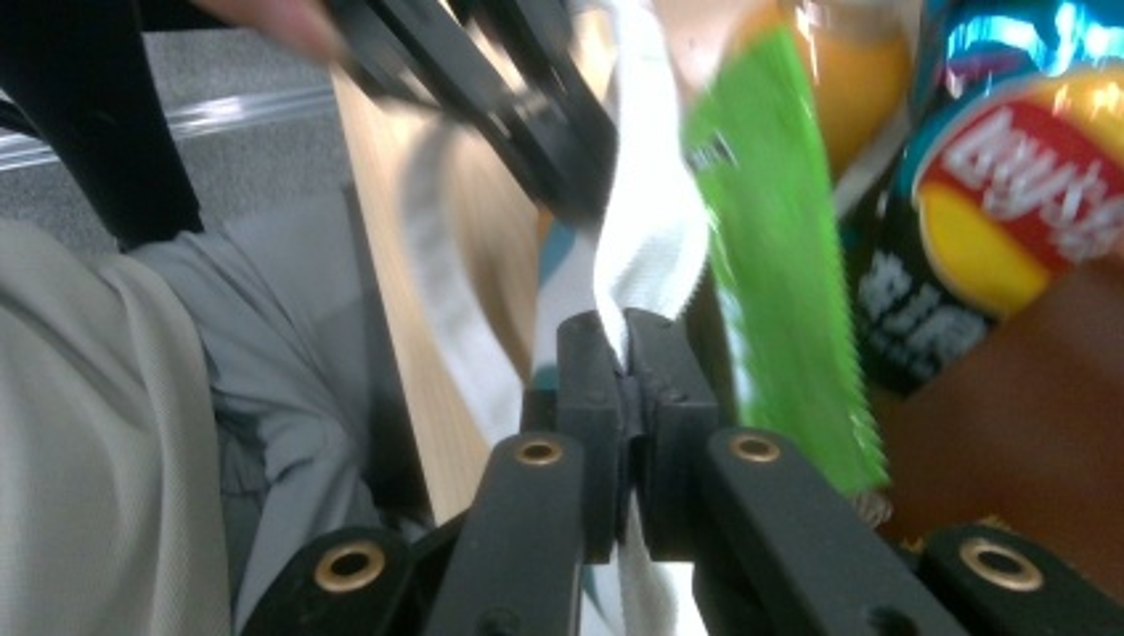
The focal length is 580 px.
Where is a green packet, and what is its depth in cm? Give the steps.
Pixel: (780, 266)
Edges: (714, 279), (842, 255)
Span in pixels = √((842 − 714)² + (279 − 255)²) = 130 px
Real span ≈ 2.8 cm
Depth = focal length × real span ÷ span in pixels = 580 × 2.8 ÷ 130 = 12.5 cm
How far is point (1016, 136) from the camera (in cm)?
12.5
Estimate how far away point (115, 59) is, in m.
0.326
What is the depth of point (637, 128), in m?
0.136
